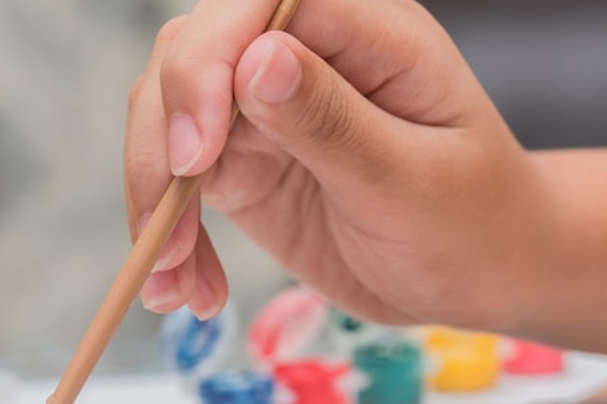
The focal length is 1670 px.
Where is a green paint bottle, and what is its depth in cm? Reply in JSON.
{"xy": [389, 374], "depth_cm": 53.8}
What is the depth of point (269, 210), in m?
0.488
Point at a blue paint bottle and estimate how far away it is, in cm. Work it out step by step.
Position in the image: (236, 393)
Edge pixels: (200, 394), (273, 391)
Apparent span = sqrt((273 - 200)**2 + (394 - 391)**2) = 73 px
Real span ~ 2.3 cm
Distance = focal length * real span / apparent span = 1670 * 2.3 / 73 = 52.6 cm
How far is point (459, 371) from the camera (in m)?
0.554
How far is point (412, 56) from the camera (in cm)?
42.9
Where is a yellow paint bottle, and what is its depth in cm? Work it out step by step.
Position in the image: (462, 360)
Edge pixels: (426, 350), (500, 370)
Apparent span = sqrt((500 - 426)**2 + (370 - 350)**2) = 77 px
Real span ~ 2.6 cm
Distance = focal length * real span / apparent span = 1670 * 2.6 / 77 = 56.4 cm
